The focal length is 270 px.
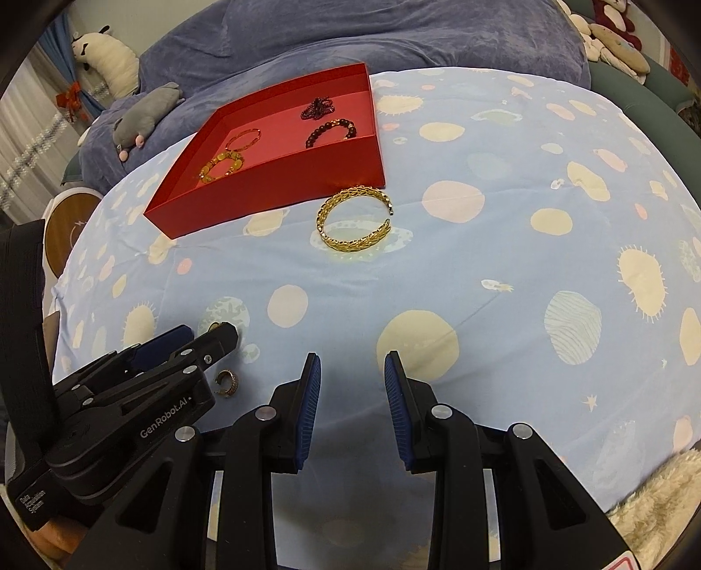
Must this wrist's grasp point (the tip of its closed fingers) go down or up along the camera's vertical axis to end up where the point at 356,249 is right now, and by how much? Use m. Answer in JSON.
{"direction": "up", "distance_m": 0.068}

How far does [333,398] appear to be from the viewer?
142 mm

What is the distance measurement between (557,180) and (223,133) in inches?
17.59

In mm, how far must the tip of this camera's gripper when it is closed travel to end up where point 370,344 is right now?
25

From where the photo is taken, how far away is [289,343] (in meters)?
0.16

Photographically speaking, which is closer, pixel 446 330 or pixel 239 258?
pixel 446 330

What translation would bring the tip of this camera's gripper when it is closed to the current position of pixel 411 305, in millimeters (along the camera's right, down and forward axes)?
(34, -30, 26)

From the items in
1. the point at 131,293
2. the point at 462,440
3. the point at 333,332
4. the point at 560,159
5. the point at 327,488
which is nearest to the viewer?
the point at 462,440

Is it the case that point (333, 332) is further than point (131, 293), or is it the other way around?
point (131, 293)

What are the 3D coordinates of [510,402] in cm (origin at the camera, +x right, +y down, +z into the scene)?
(8.3, 5.6, 11.7)

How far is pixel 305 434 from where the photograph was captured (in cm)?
8.1

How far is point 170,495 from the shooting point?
4.1cm

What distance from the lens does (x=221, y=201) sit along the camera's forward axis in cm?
21.0

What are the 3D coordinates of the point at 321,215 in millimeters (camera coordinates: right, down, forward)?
(-23, -61, 203)

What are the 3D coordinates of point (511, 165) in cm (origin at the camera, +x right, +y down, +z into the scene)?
(14.1, -11.5, 19.0)

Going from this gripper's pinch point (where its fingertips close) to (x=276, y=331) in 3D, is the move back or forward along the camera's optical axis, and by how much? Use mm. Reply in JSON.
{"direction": "forward", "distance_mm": 41}

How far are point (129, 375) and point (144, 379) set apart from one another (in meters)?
0.07

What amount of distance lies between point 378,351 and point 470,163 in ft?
0.58

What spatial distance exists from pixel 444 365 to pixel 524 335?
51mm

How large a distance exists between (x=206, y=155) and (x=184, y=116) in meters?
0.78

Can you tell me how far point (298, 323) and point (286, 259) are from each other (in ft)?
0.17

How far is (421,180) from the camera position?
0.20 metres

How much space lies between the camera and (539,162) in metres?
0.18

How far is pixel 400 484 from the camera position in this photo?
112mm

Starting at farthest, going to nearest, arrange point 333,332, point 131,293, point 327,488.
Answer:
point 131,293 → point 333,332 → point 327,488

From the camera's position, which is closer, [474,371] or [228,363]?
[474,371]

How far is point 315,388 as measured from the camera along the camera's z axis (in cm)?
10.7
